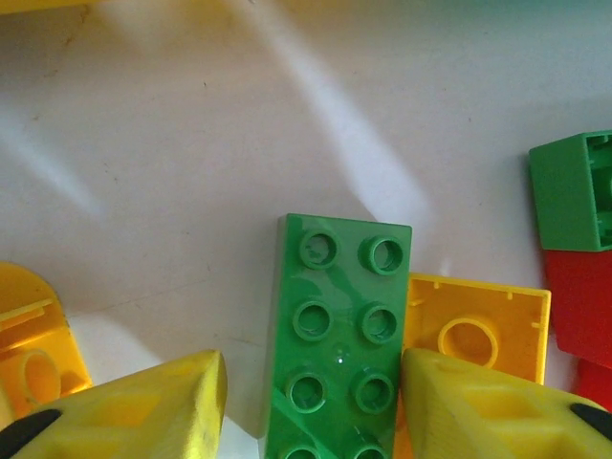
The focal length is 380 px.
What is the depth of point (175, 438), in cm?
6.3
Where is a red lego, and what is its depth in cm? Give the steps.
Position in the image: (579, 305)
Edges: (578, 252), (578, 357)
Size in pixels = 357 − 252 = 105 px
Real size ≈ 3.1 cm
Depth = focal length × real size ÷ size in pixels = 380 × 3.1 ÷ 105 = 11.2 cm
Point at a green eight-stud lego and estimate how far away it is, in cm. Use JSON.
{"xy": [340, 363], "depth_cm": 8.8}
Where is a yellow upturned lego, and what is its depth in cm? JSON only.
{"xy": [478, 335], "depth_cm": 9.1}
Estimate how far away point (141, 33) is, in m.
0.100
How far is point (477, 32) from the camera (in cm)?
11.8
